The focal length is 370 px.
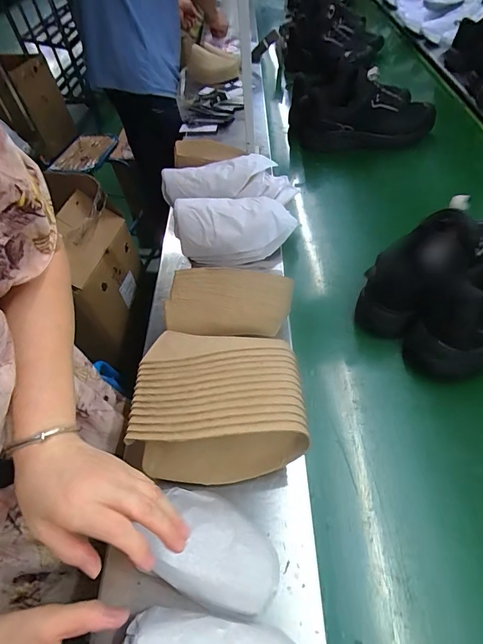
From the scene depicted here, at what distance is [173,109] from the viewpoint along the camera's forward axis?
1.091 m

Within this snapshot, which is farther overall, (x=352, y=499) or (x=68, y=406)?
(x=352, y=499)

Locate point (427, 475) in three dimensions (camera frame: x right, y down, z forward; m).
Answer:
(0.236, 0.196, 0.470)

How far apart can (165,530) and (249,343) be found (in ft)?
0.722

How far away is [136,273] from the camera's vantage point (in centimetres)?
131.8

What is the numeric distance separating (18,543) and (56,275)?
16.76 inches

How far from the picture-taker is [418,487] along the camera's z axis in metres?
0.464

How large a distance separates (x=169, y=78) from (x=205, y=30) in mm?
451

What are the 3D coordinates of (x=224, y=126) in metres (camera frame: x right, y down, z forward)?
(-0.047, -0.546, 1.033)

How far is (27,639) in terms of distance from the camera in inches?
10.43

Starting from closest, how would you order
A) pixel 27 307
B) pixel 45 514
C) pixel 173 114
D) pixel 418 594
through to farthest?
pixel 45 514 → pixel 27 307 → pixel 418 594 → pixel 173 114

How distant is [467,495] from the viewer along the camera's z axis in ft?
1.489

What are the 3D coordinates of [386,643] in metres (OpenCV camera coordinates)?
(0.146, 0.325, 0.373)

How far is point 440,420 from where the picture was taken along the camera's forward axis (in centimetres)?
50.4

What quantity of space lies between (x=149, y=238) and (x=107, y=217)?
27.74 inches

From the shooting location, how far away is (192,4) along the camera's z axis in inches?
54.36

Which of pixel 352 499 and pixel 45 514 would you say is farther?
pixel 352 499

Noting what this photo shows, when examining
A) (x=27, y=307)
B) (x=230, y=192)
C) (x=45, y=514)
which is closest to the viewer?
(x=45, y=514)

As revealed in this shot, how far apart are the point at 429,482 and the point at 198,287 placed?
1.291 feet

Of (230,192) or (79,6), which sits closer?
(230,192)

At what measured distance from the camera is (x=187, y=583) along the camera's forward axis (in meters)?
0.365

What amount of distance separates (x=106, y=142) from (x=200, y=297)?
59.18 inches

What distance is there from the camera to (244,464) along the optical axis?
443 millimetres
